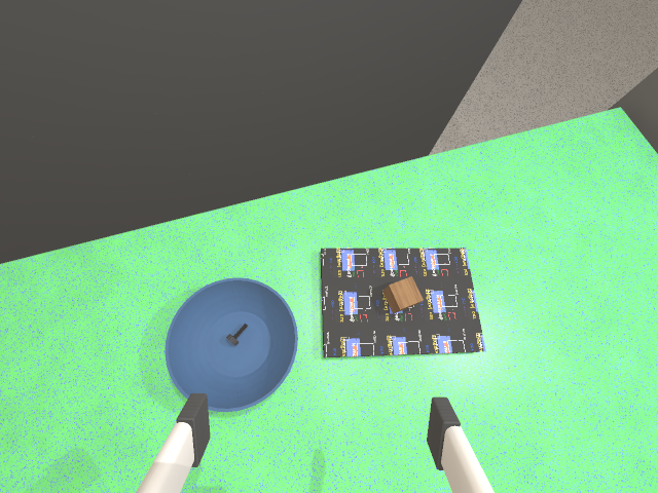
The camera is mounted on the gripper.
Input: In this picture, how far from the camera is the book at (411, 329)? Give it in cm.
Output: 38.6 cm
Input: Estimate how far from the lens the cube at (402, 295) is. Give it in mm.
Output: 369 mm
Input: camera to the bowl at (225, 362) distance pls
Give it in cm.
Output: 36.7 cm
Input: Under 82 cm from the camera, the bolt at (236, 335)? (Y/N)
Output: Y
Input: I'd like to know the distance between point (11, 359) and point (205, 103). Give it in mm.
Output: 528 mm
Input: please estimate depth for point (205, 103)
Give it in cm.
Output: 67.2 cm
